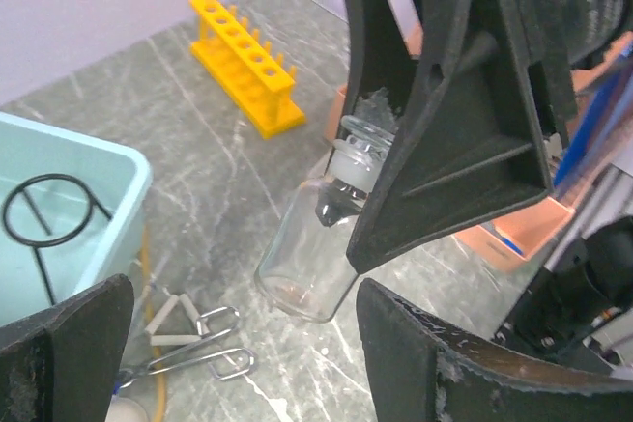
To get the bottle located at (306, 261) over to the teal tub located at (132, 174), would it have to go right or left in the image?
Left
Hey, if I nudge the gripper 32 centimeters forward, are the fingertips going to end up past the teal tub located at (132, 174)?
Yes
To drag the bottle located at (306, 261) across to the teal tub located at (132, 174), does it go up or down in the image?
Up
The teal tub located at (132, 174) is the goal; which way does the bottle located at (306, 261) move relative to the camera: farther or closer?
Farther
